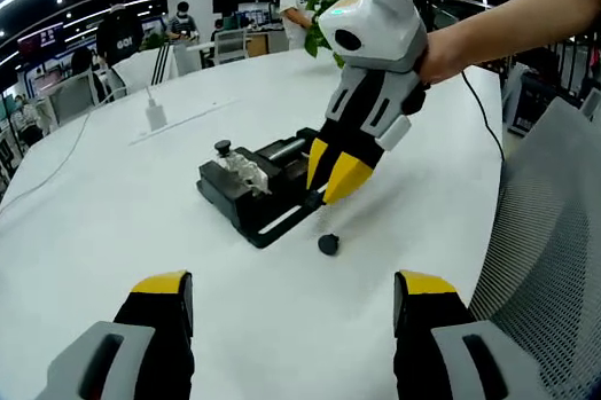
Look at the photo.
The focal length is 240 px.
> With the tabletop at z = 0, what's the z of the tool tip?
Around 6.7cm
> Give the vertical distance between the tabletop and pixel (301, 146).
Around 3.5cm
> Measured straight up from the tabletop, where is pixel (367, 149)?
Around 8.6cm
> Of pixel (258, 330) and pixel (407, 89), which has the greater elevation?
Pixel (407, 89)
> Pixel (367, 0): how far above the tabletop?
Around 20.1cm
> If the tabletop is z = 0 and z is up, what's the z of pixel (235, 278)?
Around 0.0cm
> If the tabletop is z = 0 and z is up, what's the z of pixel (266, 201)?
Around 2.2cm
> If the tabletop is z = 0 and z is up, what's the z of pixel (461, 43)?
Around 17.8cm
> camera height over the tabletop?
Around 18.2cm
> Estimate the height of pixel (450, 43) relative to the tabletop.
Around 17.6cm
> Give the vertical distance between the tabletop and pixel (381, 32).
Around 17.7cm
